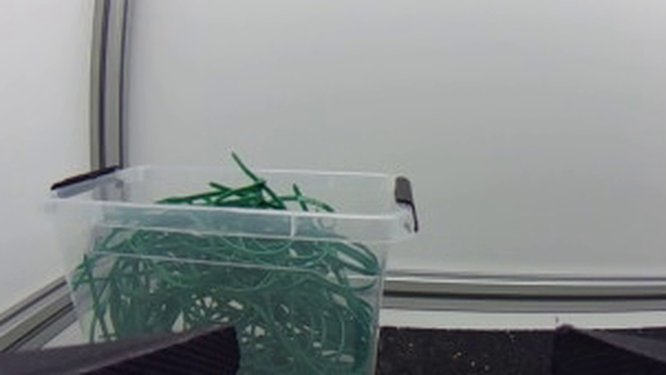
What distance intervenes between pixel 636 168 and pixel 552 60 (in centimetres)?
18.5

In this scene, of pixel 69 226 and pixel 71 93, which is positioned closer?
pixel 69 226

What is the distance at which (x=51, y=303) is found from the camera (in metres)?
0.476

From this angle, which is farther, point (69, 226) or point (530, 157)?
point (530, 157)

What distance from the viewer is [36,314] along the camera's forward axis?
0.447 meters

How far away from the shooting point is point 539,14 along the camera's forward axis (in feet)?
1.838

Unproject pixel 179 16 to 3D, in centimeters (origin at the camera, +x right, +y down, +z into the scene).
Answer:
(-20.9, -22.7, 62.1)

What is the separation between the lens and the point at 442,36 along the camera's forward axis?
1.912ft

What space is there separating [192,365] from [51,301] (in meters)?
0.497

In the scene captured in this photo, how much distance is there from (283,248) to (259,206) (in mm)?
102

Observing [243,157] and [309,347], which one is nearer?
[309,347]

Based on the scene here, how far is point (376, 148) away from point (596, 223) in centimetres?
30.9

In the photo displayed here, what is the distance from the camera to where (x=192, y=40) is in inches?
24.59

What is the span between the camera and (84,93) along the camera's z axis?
591 mm

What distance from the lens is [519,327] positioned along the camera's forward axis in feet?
1.773

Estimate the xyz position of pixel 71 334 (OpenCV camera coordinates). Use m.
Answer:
(-0.287, 0.153, 0.473)

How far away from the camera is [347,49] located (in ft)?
1.973
